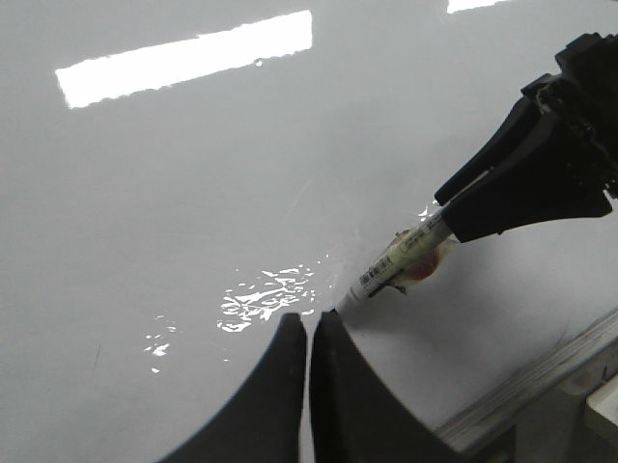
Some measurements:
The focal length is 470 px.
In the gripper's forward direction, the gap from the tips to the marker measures 14.1 centimetres.
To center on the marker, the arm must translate right.
